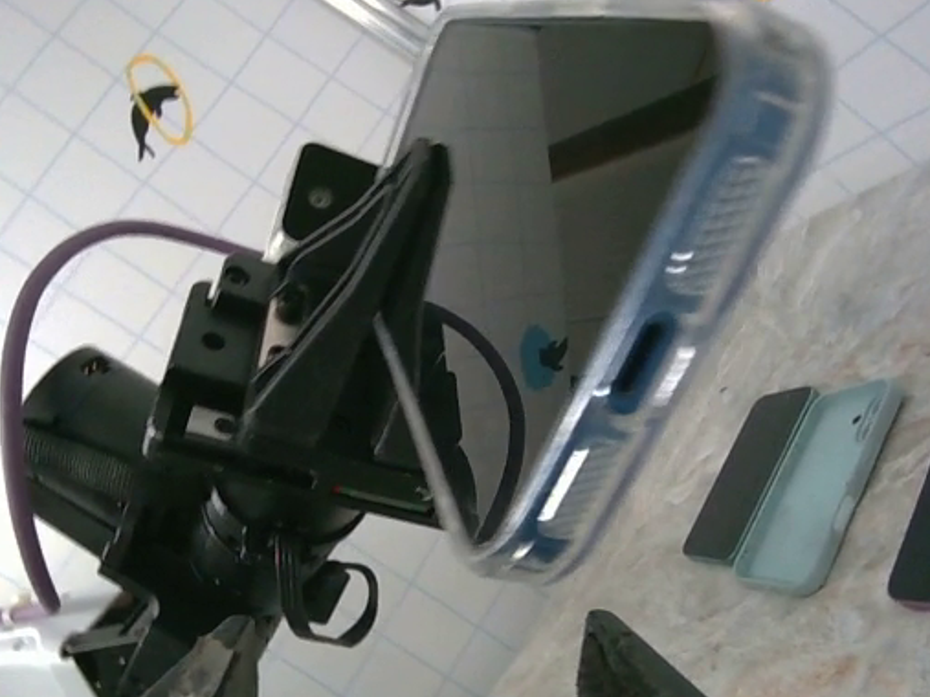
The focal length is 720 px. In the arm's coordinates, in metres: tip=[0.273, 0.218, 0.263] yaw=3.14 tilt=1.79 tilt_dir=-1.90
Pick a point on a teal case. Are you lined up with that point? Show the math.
Teal case: pixel (819, 486)
Spot straight below the gripper: below the image
Error right in the image: about 0.102 m
Error up in the image: about 0.363 m
Image right, in the arm's axes = (cos(yaw), sin(yaw)) = (cos(3.14), sin(3.14)) = (-1.000, 0.002)
Image up, in the arm's axes = (-sin(yaw), cos(yaw)) = (-0.002, -1.000)
Move = error right * image right + error up * image up = 0.102 * (-1.000, 0.002) + 0.363 * (-0.002, -1.000) = (-0.103, -0.363) m
Target = tip + move = (0.273, 0.218) + (-0.103, -0.363) = (0.170, -0.145) m
Length of the move = sqrt((-0.103)^2 + (-0.363)^2) = 0.377 m
Lined up (within 0.02 m)? 0.377 >= 0.02, so no
